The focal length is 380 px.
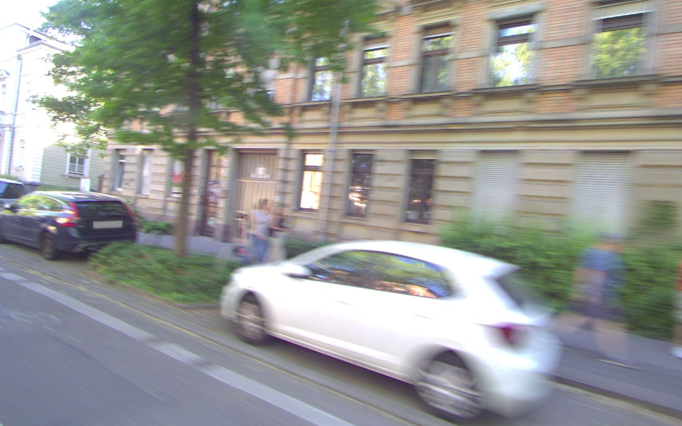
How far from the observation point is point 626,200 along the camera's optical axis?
27.5 ft

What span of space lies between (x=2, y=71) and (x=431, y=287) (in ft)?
120

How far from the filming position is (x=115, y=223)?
913 cm

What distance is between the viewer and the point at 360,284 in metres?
3.90

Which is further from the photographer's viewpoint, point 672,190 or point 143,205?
point 143,205

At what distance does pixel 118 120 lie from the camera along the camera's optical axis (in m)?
9.08

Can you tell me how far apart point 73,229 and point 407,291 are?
783 centimetres

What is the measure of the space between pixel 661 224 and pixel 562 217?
5.98ft

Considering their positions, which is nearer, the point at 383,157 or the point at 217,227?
the point at 383,157

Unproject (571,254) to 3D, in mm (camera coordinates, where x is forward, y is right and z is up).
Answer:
(7326, 4507, -791)

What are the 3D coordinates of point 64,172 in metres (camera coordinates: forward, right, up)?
(26.85, -18.85, 2.64)

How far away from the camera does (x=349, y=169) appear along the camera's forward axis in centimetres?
1229

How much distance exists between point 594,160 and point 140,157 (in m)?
18.4

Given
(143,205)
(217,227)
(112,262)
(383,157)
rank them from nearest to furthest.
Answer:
1. (112,262)
2. (383,157)
3. (217,227)
4. (143,205)

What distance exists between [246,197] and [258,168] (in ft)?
5.13

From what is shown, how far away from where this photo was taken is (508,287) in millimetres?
3571

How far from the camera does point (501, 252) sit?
318 inches

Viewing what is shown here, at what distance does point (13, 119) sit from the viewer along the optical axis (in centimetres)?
2750

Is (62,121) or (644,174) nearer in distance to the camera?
(644,174)

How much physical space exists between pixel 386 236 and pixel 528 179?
160 inches

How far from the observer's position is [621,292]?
22.5 feet

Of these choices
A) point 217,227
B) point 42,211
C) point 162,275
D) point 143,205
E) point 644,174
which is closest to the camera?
point 162,275

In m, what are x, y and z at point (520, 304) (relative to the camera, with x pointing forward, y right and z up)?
(3.47, 1.66, -0.81)
